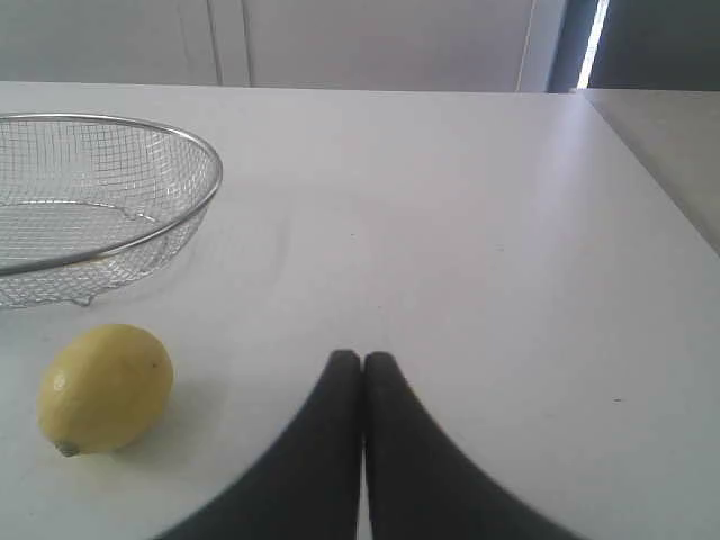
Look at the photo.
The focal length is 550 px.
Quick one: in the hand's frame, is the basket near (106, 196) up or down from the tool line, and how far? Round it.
down: 2 inches
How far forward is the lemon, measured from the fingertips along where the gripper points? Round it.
about 5 inches
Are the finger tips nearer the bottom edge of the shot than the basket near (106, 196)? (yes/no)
yes
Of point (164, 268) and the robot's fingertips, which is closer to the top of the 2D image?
point (164, 268)
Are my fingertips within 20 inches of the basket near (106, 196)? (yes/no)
yes
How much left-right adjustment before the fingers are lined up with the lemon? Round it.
left: 5 inches
